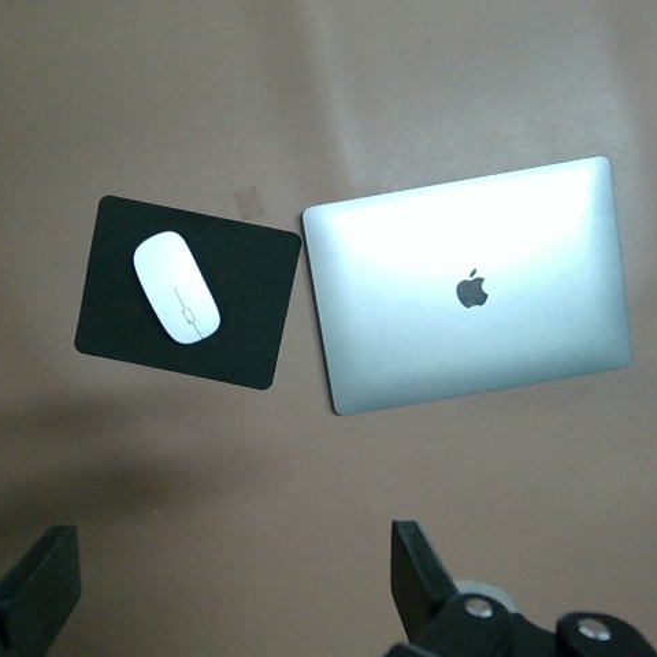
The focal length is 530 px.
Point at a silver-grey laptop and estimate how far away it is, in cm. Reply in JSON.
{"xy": [481, 284], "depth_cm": 52.0}
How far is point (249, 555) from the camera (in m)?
0.560
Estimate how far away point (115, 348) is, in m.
0.541
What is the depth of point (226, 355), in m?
0.540
